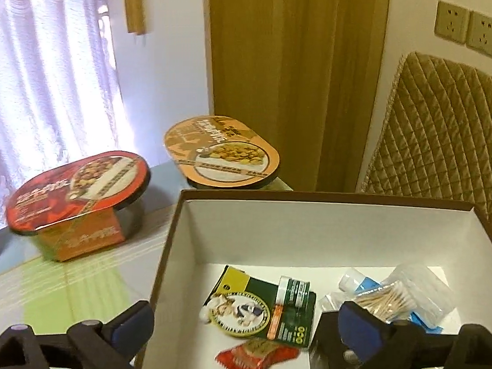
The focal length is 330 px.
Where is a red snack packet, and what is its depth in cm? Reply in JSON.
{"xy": [249, 360], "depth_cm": 28.7}
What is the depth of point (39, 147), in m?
1.073
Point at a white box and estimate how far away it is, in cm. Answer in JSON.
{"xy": [269, 234], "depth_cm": 36.8}
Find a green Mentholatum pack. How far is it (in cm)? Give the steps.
Position in the image: (247, 306)
Opposite edges: (208, 297), (313, 316)
Size in the image = √((313 − 208)² + (316 − 297)²) = 107 px
Physical size ≈ 11.6 cm
Depth = focal length × physical size ÷ size in the image = 330 × 11.6 ÷ 107 = 35.8 cm
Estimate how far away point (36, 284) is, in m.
0.376
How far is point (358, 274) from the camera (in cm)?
36.1
